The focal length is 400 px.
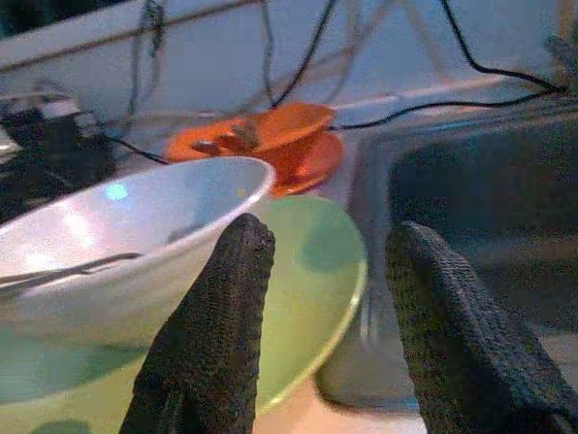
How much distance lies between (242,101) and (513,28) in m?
0.371

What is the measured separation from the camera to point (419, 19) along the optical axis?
49.6cm

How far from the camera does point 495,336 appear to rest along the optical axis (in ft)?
0.197

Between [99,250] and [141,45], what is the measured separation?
454 mm

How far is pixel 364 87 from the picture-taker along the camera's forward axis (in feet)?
1.815

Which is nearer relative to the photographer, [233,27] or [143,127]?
[233,27]

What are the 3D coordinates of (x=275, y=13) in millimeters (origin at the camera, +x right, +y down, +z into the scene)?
(-18, -274, 518)

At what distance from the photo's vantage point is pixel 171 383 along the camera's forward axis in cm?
5.8

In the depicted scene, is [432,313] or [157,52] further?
[157,52]

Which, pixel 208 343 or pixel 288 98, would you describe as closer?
pixel 208 343

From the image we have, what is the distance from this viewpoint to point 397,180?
418 millimetres

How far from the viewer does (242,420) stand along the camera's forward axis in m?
0.066

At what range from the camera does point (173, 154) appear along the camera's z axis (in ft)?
1.371

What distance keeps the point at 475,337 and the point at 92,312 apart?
13.8cm

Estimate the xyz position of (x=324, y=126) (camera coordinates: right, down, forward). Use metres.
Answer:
(0.035, -0.089, 0.384)

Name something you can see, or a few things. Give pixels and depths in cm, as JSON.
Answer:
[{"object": "white bowl", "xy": [109, 241], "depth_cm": 24.9}]

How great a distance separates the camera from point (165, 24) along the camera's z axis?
559mm

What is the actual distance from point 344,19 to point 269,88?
13.6 centimetres
